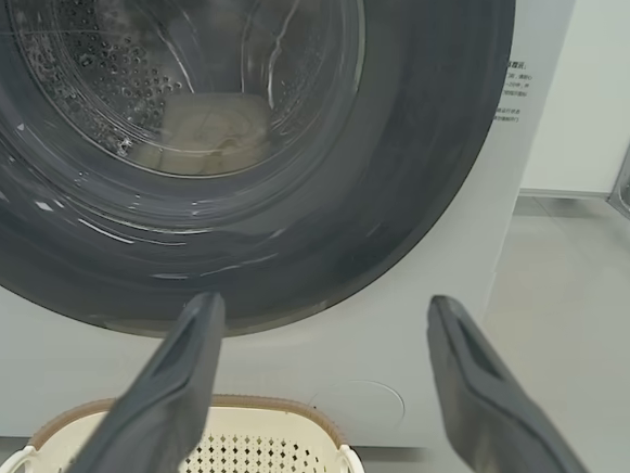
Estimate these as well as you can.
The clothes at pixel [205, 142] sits 50.1 cm from the camera.
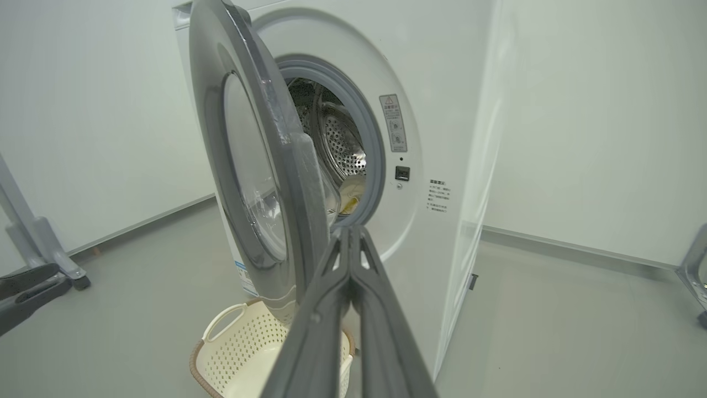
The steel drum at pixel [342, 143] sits 80.0 cm from the camera.
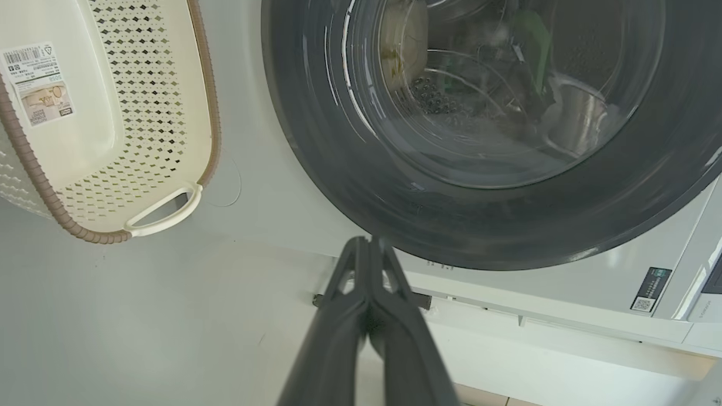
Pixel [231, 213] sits 53.9 cm from the camera.
